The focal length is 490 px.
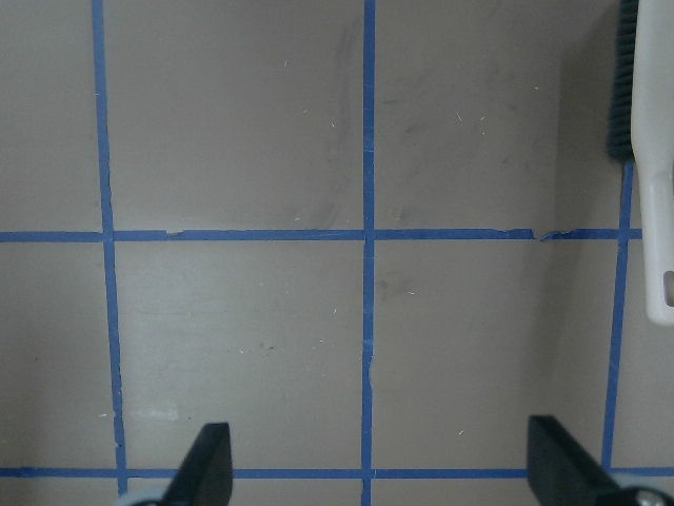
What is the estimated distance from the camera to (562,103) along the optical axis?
1.438 feet

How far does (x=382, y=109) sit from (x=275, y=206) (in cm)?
13.1

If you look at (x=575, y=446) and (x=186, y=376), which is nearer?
(x=575, y=446)

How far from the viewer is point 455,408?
47.9cm

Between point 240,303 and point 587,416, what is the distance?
35.6cm

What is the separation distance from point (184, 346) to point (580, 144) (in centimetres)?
41.4

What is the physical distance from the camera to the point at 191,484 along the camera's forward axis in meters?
0.113

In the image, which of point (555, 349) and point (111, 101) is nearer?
point (111, 101)

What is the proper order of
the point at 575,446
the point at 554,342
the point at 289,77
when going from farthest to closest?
the point at 554,342
the point at 289,77
the point at 575,446

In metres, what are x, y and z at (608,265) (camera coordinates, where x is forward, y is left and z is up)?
(0.458, -0.253, -0.010)

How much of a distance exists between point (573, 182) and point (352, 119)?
0.691ft

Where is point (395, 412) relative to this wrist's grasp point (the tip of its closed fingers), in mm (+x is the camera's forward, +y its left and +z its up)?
(319, -44, -97)

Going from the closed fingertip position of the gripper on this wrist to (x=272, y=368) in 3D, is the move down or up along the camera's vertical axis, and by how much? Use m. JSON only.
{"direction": "down", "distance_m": 0.052}

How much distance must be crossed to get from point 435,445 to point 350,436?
3.35 inches

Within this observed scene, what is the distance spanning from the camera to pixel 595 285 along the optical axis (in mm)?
461

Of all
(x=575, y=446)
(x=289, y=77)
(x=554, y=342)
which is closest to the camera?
(x=575, y=446)

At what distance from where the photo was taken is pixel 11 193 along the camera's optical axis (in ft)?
1.484

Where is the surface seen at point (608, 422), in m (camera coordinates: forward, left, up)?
(0.479, -0.265, -0.165)

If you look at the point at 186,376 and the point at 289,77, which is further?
the point at 186,376

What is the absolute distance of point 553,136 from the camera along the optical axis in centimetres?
44.2

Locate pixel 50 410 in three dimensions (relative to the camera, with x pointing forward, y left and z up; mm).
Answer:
(482, 285, -154)

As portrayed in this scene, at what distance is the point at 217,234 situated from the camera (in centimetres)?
45.7

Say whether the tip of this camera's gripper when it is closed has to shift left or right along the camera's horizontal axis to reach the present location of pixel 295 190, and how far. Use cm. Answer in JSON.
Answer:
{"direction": "left", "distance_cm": 5.2}

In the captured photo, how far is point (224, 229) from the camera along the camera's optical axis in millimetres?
456

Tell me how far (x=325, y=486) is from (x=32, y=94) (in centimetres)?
46.4

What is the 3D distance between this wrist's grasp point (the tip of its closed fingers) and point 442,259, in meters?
0.315

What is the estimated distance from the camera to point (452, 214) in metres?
0.453
